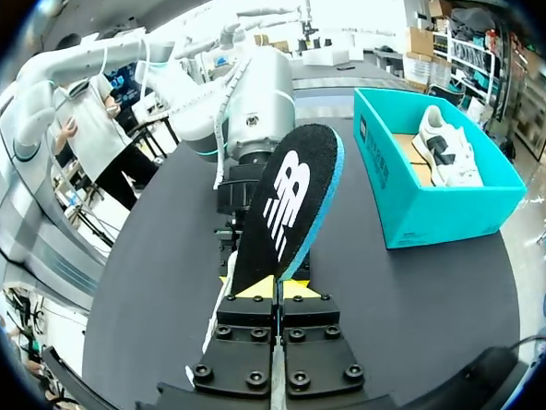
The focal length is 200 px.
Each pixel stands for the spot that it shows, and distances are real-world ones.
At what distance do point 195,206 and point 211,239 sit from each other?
0.115m

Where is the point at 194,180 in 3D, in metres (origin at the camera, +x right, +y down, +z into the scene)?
(-0.219, -0.068, 0.504)

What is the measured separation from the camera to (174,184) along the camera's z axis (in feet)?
1.701

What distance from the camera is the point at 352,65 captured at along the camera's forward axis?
1263mm

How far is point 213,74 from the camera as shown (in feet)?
10.705

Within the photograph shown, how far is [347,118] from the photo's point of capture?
567mm

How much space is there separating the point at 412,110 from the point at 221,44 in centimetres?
144.8

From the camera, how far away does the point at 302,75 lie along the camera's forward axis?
110.9 cm

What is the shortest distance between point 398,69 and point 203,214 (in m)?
3.272

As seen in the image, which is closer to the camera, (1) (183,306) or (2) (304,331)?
(2) (304,331)

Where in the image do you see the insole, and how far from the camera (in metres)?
(290, 199), 0.108 metres

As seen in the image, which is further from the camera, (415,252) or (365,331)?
(415,252)

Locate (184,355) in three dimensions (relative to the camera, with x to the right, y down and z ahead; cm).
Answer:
(-14.2, 23.7, 21.3)

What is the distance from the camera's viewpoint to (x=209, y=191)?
455 mm

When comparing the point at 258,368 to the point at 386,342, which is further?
the point at 386,342

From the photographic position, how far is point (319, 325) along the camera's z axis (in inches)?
2.87

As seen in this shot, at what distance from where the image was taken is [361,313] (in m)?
0.217

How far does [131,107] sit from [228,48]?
5.108 ft
